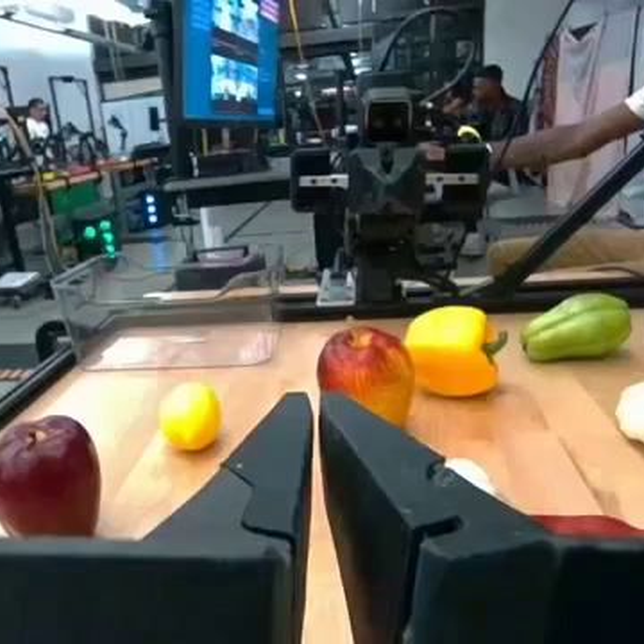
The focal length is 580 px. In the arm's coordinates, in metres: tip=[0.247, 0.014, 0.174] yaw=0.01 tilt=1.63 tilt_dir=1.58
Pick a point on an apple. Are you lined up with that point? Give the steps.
Apple: at (40, 464)
Where the gripper would land, going straight down: below the picture
Offset right in the picture ≈ -0.155 m
Offset up in the picture ≈ 0.207 m
Picture right, in the arm's axes = (cos(yaw), sin(yaw)) = (cos(0.01), sin(0.01)) = (1.000, 0.010)
Picture up, in the arm's axes = (-sin(yaw), cos(yaw)) = (-0.010, 1.000)
Move = offset right × picture right + offset up × picture up = -0.155 × (1.000, 0.010) + 0.207 × (-0.010, 1.000) = (-0.157, 0.205) m
Target = tip + move = (0.247, 0.014) + (-0.157, 0.205) = (0.090, 0.219) m
Length of the move = √((-0.157)² + 0.205²) = 0.258 m
Lined up (within 0.02 m)? 0.258 ≥ 0.02, so no
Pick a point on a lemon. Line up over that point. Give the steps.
Lemon: at (188, 412)
Where the gripper would land, going straight down: below the picture
Offset right in the picture ≈ -0.085 m
Offset up in the picture ≈ 0.327 m
Picture right, in the arm's axes = (cos(yaw), sin(yaw)) = (cos(0.01), sin(0.01)) = (1.000, 0.010)
Picture up, in the arm's axes = (-sin(yaw), cos(yaw)) = (-0.010, 1.000)
Move = offset right × picture right + offset up × picture up = -0.085 × (1.000, 0.010) + 0.327 × (-0.010, 1.000) = (-0.088, 0.326) m
Target = tip + move = (0.247, 0.014) + (-0.088, 0.326) = (0.159, 0.340) m
Length of the move = √((-0.088)² + 0.326²) = 0.338 m
Lined up before the move (within 0.02 m)? 0.338 ≥ 0.02, so no
